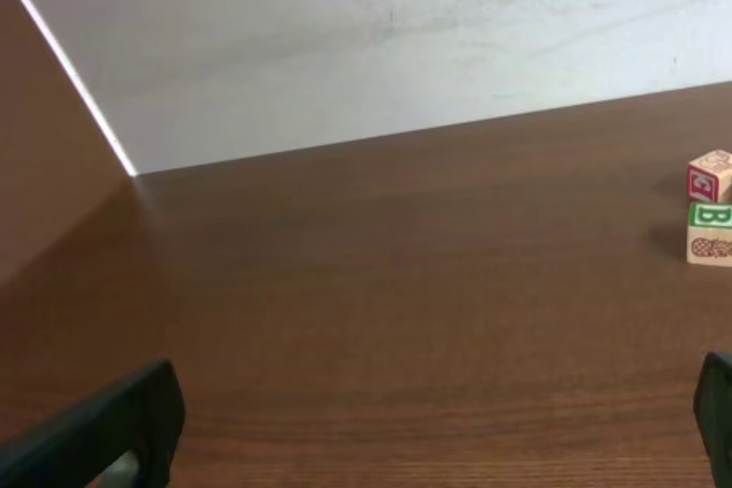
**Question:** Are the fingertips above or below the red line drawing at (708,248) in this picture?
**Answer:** Below.

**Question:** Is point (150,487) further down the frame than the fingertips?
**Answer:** Yes.

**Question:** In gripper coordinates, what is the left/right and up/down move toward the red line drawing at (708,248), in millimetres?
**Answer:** Right 171 mm and down 104 mm.

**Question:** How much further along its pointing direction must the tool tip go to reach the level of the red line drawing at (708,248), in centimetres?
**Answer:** About 21.7 cm.

